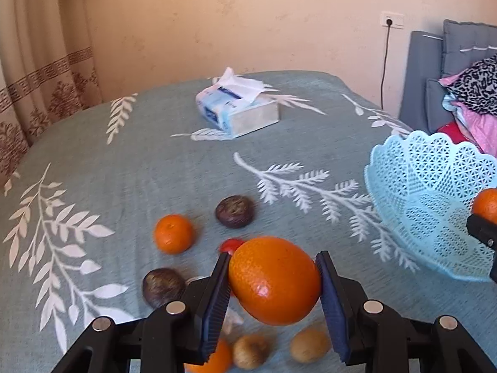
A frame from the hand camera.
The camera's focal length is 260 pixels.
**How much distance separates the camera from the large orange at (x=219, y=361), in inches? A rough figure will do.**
6 inches

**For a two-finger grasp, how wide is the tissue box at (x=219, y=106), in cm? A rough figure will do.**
6 centimetres

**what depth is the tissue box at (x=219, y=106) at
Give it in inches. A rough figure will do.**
15 inches

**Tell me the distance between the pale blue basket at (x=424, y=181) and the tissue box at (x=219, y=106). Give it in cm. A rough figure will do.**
32 centimetres

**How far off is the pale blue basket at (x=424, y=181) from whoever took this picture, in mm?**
302 millimetres

